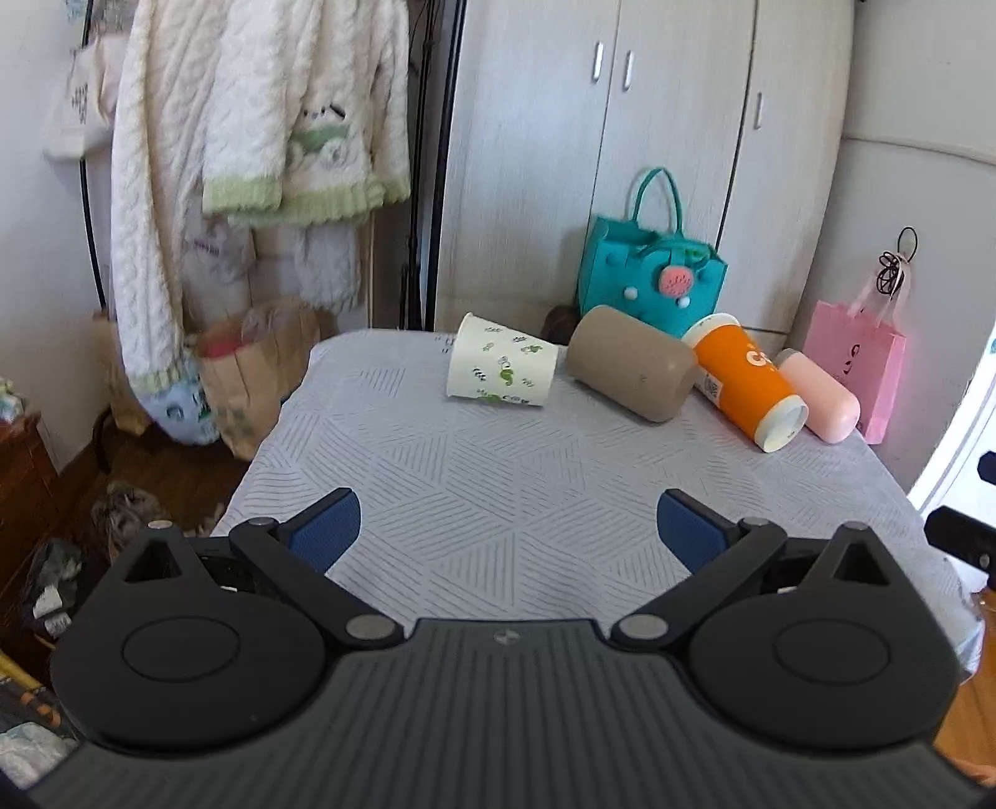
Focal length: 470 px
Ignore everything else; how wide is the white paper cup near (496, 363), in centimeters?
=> 7.8 centimeters
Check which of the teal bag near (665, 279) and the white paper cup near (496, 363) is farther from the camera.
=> The teal bag
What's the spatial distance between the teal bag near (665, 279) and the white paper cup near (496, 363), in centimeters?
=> 62.0 centimeters
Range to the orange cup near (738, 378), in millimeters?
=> 383 millimeters
